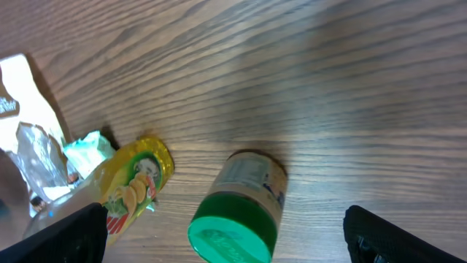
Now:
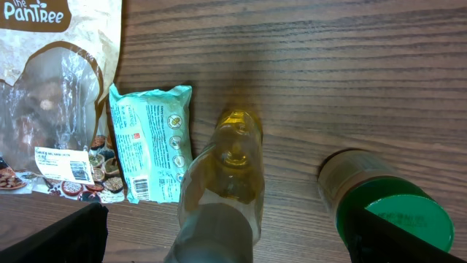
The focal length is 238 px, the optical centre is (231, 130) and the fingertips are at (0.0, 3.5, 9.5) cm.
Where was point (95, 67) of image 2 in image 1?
[46, 133]
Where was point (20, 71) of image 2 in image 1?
[17, 144]
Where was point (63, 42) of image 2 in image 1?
[21, 122]
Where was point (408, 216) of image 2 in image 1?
[224, 232]
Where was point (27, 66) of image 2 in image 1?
[17, 140]
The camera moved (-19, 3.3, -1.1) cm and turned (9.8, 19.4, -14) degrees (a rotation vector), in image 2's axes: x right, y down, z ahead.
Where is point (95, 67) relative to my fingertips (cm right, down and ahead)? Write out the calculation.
Same point in image 1: (46, 133)
Lens distortion: small
With the camera's turn undone = (46, 133) rotated by (-9.8, -19.4, 14) degrees = (-136, 106)
Parallax in x = -136 − 95 = -231 px
Pixels from centre = -136 − 231 = -367 px
Depth = (focal length × move right − pixels from centre × move ahead) / parallax = (238 × (-19) − (-367) × (-1.1)) / (-231) = (-4522 − 403.7) / (-231) = -4925.7 / (-231) = 21.3 cm
Right of the camera = (x − centre x) × depth / focal length = (95 − 231) × 21.3 / 238 = -12.2 cm
Down from the camera = (y − centre y) × depth / focal length = (67 − 130) × 21.3 / 238 = -5.6 cm
From the fingertips = (right, down, depth) − fingertips = (-12.2, -5.6, 21.3) − (0.0, 3.5, 9.5) = (-12.2, -9.1, 11.8) cm
Between the fingers? no
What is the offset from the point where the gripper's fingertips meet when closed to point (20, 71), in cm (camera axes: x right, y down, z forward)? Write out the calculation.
Same point in image 1: (17, 144)
Lens distortion: small
With the camera's turn undone = (17, 144) rotated by (-9.8, -19.4, 14) degrees = (-208, 109)
Parallax in x = -208 − 20 = -228 px
Pixels from centre = -208 − 231 = -439 px
Depth = (focal length × move right − pixels from centre × move ahead) / parallax = (238 × (-19) − (-439) × (-1.1)) / (-228) = (-4522 − 482.9) / (-228) = -5004.9 / (-228) = 22.0 cm
Right of the camera ≈ -19.8 cm
Down from the camera ≈ -5.5 cm
From the fingertips = (right, down, depth) − fingertips = (-19.8, -5.5, 22.0) − (0.0, 3.5, 9.5) = (-19.8, -9.0, 12.5) cm
Between the fingers? no
